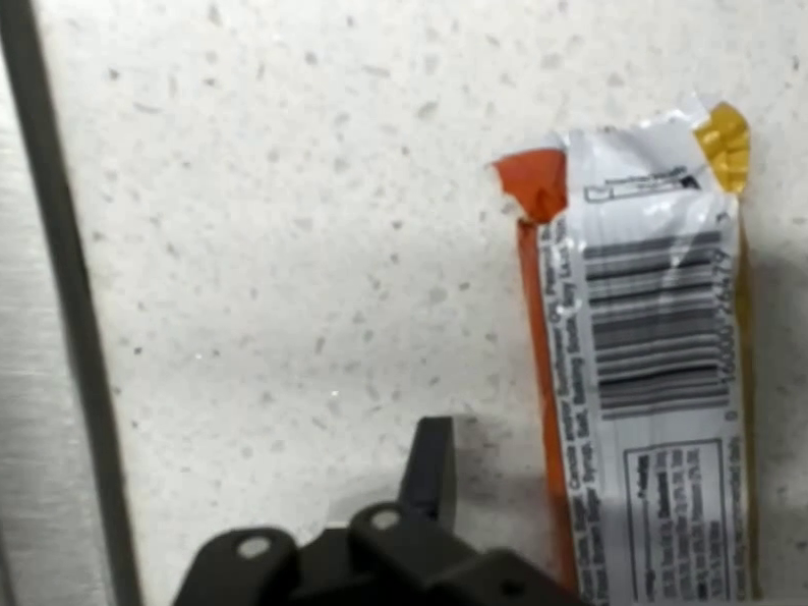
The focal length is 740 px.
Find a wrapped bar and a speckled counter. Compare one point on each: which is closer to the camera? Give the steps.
Wrapped bar: pixel (655, 388), depth: about 13.3 cm
Speckled counter: pixel (294, 284), depth: about 15.8 cm
Compare the depths: 13.3 < 15.8
Closer to the camera: wrapped bar
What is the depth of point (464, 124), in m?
0.148
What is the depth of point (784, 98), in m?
0.144
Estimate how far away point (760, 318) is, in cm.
15.5
